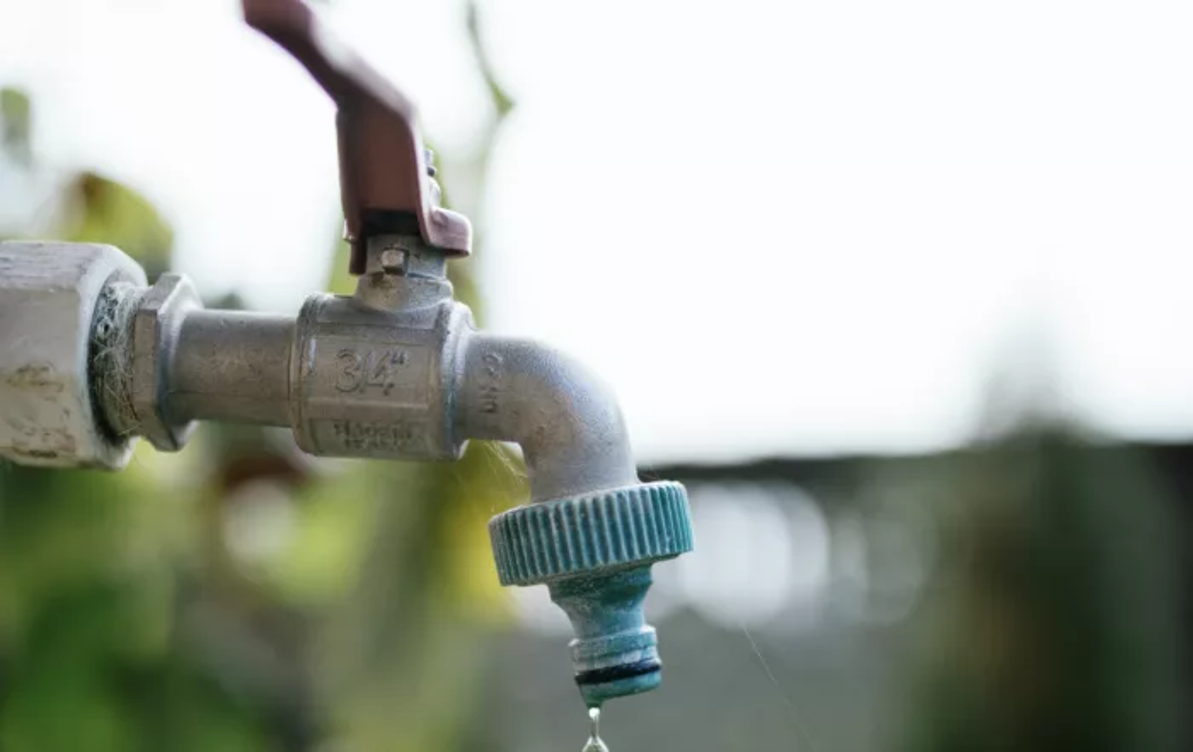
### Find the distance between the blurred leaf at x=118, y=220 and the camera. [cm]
72.0 centimetres

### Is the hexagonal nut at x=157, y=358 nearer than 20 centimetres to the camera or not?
No

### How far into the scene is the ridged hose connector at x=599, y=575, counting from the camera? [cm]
41.0 centimetres

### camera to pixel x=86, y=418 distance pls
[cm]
41.9 centimetres

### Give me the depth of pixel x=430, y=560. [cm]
79.4 centimetres

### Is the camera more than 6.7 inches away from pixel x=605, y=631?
Yes

